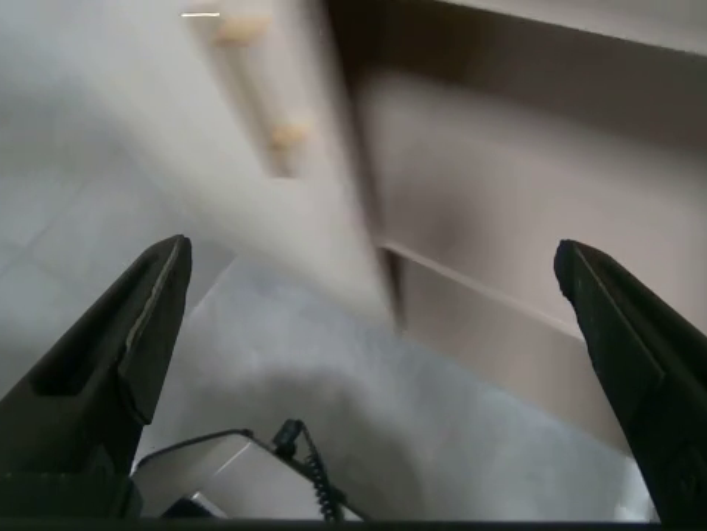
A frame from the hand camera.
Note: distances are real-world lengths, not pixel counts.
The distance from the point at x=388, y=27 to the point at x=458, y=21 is 9.2 centimeters.
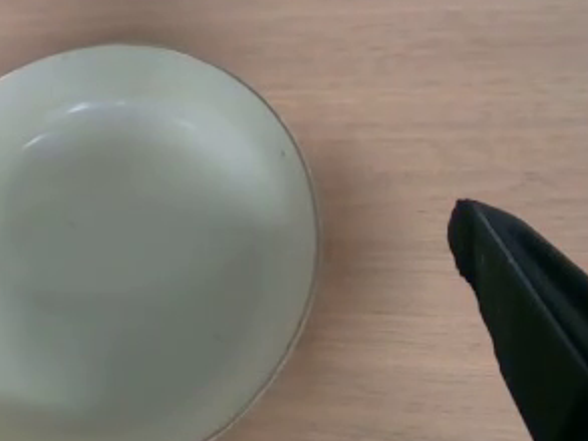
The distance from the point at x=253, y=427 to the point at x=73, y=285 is 7.1 centimeters.
